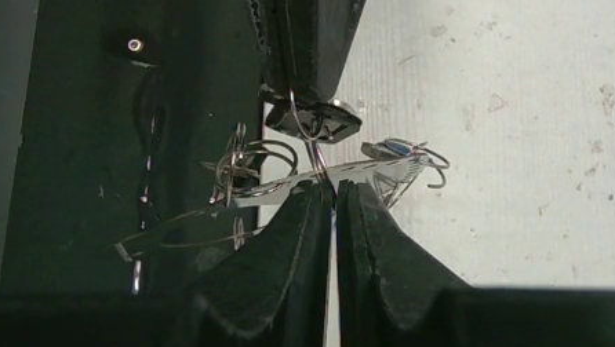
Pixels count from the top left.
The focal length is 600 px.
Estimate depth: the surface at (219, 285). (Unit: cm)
approximately 8.5 cm

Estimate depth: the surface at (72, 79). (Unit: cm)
approximately 34.6 cm

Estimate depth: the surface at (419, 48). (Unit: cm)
approximately 37.3 cm

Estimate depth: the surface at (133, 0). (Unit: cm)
approximately 35.5 cm

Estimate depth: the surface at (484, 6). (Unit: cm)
approximately 38.1 cm

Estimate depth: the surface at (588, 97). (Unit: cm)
approximately 38.1 cm

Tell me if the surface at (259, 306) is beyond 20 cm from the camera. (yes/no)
no

